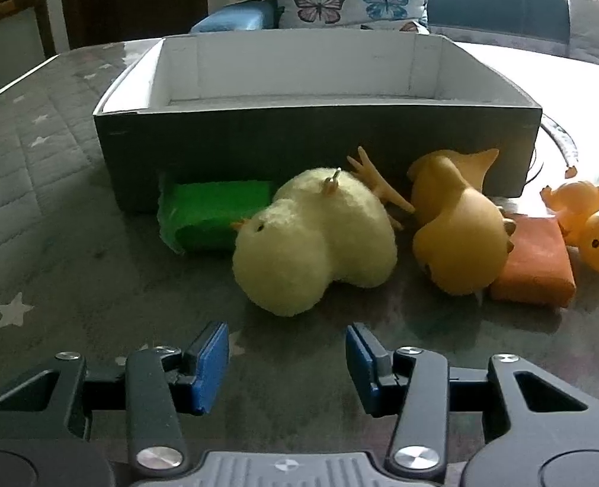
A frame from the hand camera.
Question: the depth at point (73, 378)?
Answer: 8.2 centimeters

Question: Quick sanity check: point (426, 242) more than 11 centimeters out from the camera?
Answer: Yes

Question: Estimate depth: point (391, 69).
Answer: 40.3 centimeters

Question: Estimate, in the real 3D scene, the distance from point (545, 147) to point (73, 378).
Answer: 40.9 centimeters

